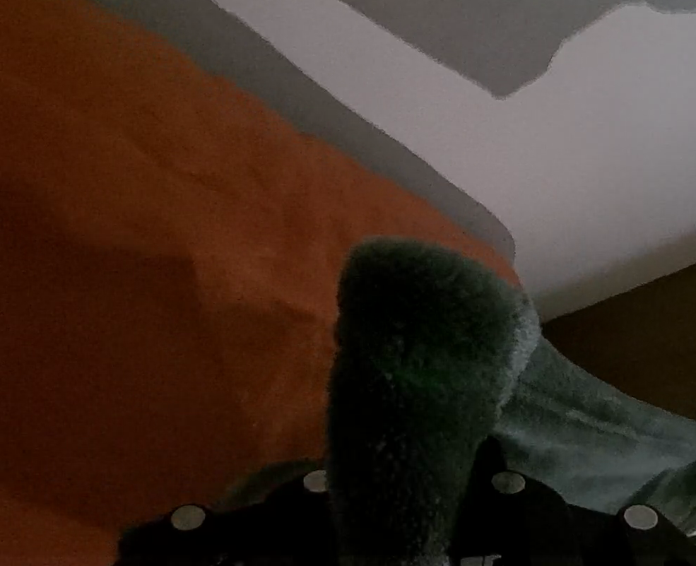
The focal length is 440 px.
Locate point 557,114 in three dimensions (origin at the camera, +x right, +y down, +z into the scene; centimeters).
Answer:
(35.7, -29.8, 65.5)

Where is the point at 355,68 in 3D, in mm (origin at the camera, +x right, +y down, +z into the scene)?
(2, -345, 645)

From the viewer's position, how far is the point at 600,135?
2.203ft

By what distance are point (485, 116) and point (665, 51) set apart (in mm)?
343

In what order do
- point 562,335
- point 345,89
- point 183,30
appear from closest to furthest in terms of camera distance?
point 183,30 < point 345,89 < point 562,335

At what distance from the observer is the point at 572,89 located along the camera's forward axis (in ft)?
1.98

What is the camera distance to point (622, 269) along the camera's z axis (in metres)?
1.03

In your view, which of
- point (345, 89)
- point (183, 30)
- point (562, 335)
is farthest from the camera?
point (562, 335)

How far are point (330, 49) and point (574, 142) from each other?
0.47m

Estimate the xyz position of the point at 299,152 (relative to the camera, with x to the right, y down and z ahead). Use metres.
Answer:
(-0.067, -0.172, 0.561)

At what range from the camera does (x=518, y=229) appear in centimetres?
95.1

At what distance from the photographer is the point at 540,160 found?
0.76 m

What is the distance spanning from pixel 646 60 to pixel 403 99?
0.42m

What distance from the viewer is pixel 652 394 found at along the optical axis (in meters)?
0.95

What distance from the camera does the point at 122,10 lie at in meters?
0.43

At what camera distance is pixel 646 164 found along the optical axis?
2.302 ft

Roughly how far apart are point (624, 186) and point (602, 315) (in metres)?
0.54

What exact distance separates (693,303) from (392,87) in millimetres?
991

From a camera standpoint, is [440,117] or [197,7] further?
[440,117]

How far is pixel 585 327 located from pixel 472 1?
1050mm

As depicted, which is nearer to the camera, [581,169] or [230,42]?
[230,42]

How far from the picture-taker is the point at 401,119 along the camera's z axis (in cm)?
73.0

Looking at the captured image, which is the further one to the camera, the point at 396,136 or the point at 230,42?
the point at 396,136
